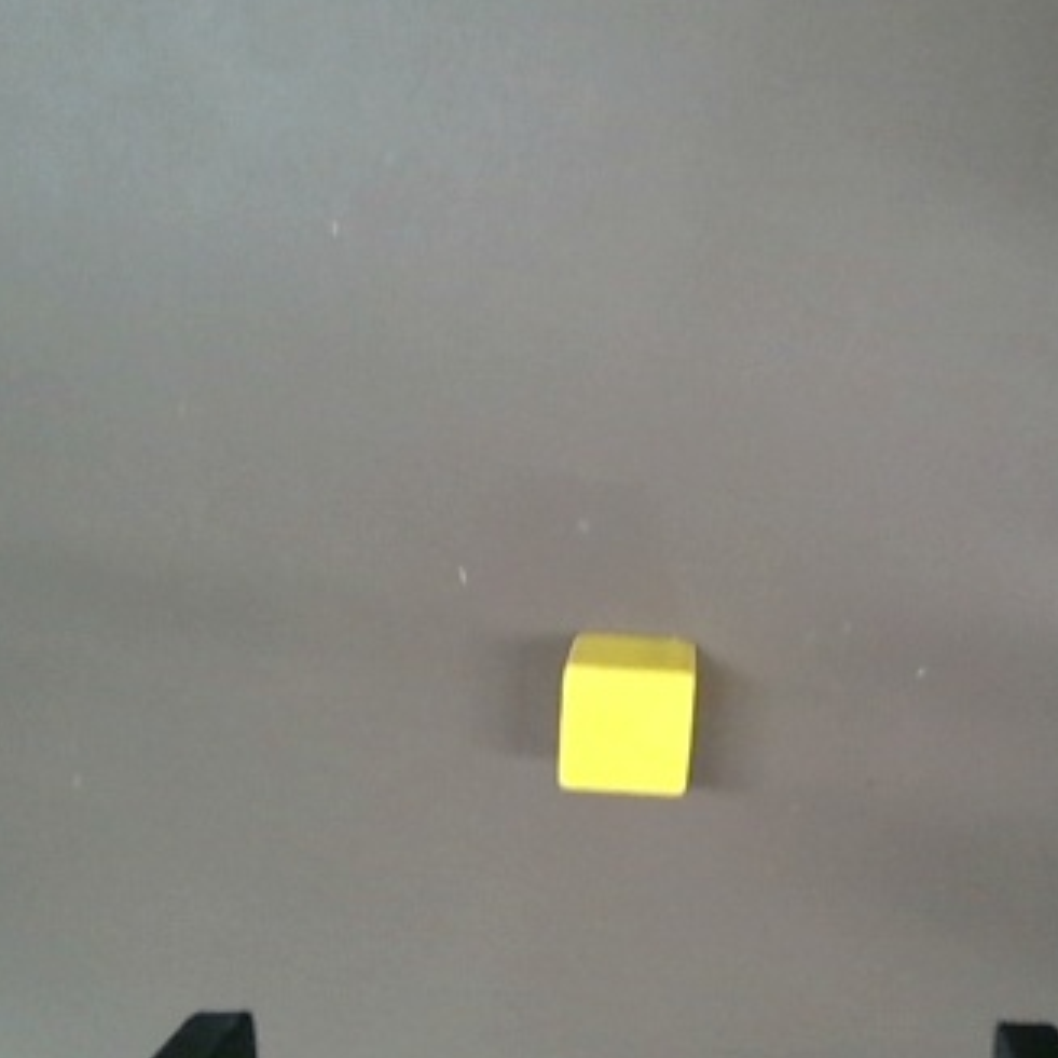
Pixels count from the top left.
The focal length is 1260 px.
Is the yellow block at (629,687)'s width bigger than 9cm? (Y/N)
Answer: N
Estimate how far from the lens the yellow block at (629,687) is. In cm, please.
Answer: 47.3
